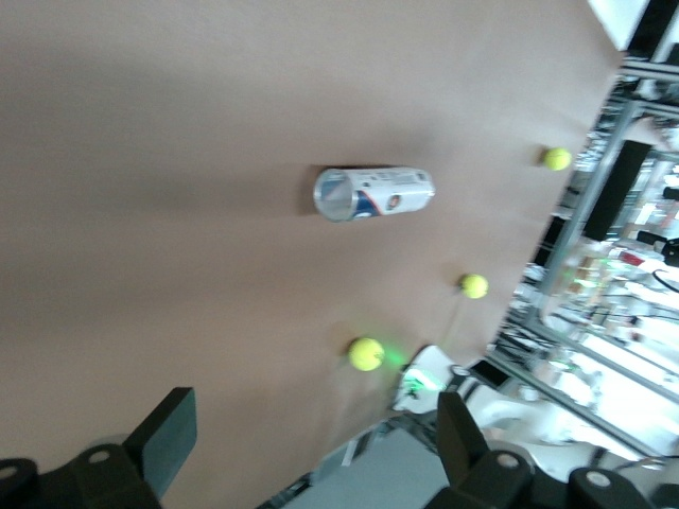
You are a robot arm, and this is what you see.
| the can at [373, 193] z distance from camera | 58.0 cm |
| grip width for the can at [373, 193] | 7.0 cm |
